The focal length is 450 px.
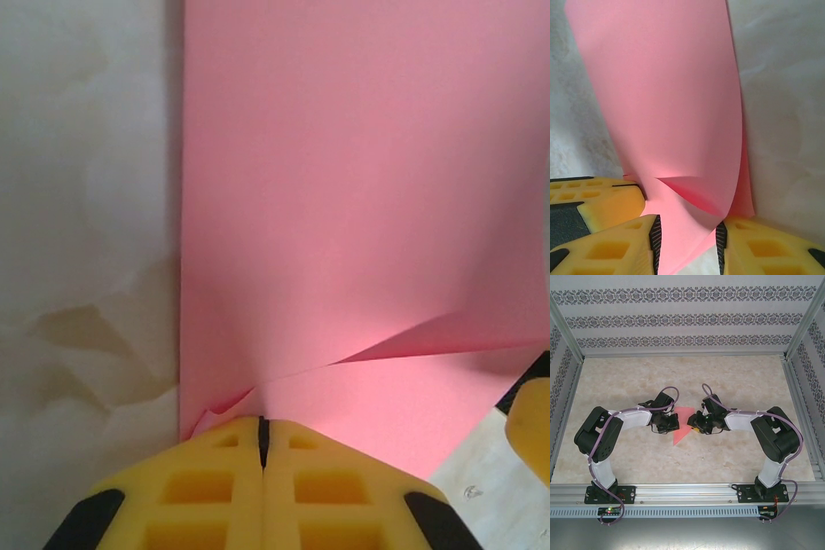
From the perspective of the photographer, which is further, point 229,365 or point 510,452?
point 510,452

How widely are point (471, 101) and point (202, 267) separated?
0.226ft

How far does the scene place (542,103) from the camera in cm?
11.0

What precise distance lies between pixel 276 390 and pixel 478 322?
0.207 feet

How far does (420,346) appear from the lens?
4.47 inches

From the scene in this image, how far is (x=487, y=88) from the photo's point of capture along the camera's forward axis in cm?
9.9

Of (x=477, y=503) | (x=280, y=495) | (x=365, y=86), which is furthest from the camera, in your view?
(x=477, y=503)

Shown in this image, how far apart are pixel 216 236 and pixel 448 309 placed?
68mm

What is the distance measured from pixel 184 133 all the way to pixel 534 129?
0.293 ft

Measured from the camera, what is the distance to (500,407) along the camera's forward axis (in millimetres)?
130

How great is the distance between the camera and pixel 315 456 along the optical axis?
0.075 m

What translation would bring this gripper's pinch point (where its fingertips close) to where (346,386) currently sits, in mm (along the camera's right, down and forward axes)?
(19, -9, 11)

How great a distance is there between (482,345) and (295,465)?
0.258ft

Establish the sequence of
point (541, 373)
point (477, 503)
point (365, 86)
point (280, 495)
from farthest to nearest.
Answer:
point (477, 503) > point (541, 373) > point (365, 86) > point (280, 495)

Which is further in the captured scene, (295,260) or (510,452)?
(510,452)

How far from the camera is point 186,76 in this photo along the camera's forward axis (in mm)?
67

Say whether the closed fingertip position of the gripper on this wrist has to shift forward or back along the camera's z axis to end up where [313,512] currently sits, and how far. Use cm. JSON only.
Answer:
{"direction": "back", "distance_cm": 3.4}

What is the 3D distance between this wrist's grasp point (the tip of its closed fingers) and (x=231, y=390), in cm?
1.5

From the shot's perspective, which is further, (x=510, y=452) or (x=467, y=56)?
(x=510, y=452)

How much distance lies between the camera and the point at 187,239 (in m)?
0.075

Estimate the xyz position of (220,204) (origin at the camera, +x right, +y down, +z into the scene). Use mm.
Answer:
(-9, -12, 76)

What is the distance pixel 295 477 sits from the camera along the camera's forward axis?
0.227 ft

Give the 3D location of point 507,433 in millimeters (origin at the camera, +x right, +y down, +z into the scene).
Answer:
(51, 35, 99)

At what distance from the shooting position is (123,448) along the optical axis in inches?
3.15

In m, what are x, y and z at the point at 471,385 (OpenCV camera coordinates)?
(0.056, 0.031, 0.129)

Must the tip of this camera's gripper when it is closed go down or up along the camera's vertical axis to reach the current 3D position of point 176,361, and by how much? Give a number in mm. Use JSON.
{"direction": "up", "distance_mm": 20}

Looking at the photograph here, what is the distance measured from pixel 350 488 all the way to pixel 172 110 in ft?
0.213
